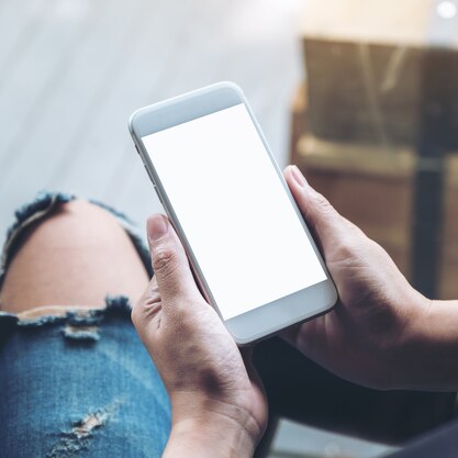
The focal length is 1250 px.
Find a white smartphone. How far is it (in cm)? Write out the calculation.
Location: (232, 212)
Edge pixels: (175, 98), (291, 324)
Span in pixels = sqrt((291 - 175)^2 + (324 - 98)^2) = 254 px
True span: about 13.2 cm
Distance = focal length * true span / span in pixels = 1250 * 13.2 / 254 = 65.0 cm
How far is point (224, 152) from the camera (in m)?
0.655
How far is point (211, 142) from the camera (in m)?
0.656
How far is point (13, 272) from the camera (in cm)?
71.3
